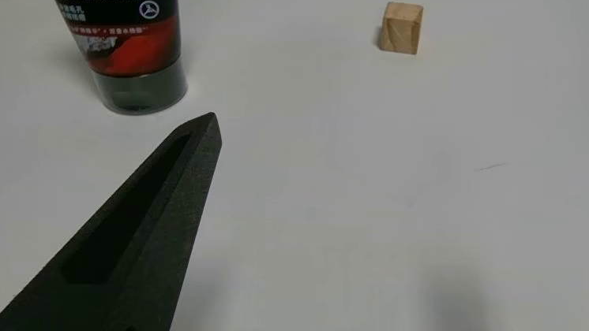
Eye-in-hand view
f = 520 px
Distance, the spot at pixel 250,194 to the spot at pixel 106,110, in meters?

About 0.122 m apart.

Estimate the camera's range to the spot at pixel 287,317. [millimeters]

Roughly 225 mm from the viewpoint.

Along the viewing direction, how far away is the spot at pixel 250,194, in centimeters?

Roughly 28.0 cm from the viewpoint.

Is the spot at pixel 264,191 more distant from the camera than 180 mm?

yes

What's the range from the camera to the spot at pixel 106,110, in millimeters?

Approximately 341 mm.

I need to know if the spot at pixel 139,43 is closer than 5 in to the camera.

no

